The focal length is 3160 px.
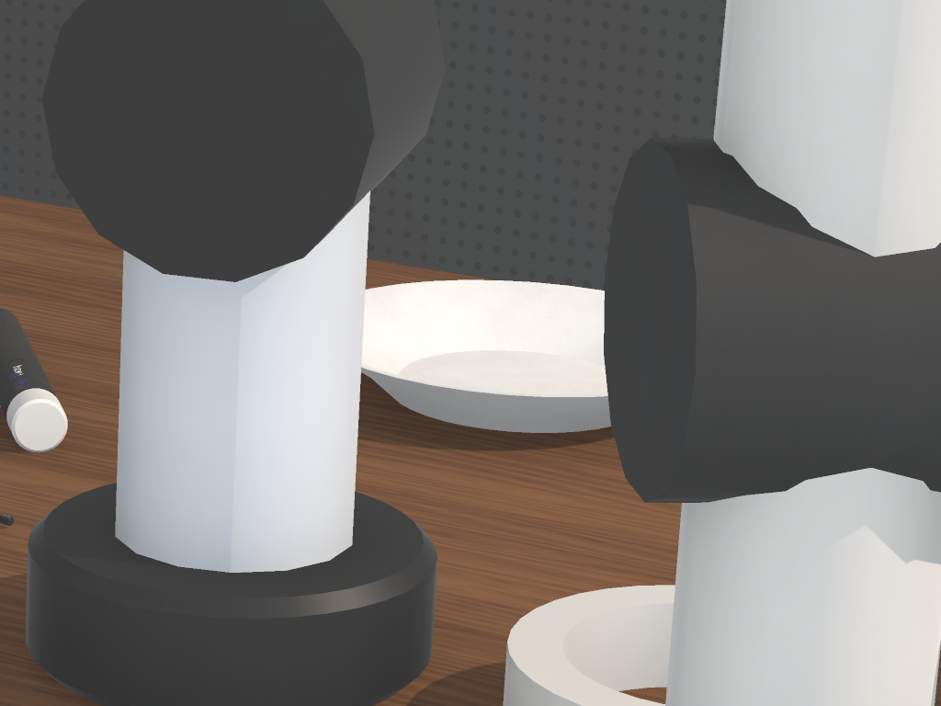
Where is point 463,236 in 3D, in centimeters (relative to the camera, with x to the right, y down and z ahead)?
(-0.3, -5.7, 156.1)

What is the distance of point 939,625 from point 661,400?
82mm

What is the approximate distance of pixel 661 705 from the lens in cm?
77.7

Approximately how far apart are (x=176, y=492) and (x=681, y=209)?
22.4cm

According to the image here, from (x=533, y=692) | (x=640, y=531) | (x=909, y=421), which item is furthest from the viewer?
(x=640, y=531)

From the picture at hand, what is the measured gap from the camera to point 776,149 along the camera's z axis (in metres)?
0.637

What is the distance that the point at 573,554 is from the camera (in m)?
0.954

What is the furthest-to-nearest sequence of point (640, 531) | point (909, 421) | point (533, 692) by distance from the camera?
point (640, 531) > point (533, 692) > point (909, 421)

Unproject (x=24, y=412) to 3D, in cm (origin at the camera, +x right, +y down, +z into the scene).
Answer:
(-14.3, 1.9, 101.3)

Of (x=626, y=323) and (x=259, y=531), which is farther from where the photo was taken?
(x=259, y=531)

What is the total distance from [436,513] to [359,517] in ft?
0.388

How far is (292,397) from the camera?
2.656 ft

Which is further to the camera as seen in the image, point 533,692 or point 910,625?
point 533,692

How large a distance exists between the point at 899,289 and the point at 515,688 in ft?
0.674

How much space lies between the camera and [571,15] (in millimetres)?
1511

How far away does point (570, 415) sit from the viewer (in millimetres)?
1061

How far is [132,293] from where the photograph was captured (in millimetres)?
816

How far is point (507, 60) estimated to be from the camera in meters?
1.530

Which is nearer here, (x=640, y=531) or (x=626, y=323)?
(x=626, y=323)

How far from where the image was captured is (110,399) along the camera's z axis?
108.1 cm

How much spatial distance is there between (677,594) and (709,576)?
18 millimetres

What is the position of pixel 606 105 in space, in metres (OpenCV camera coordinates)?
(0.065, -0.118, 1.513)

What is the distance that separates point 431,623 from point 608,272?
182 millimetres
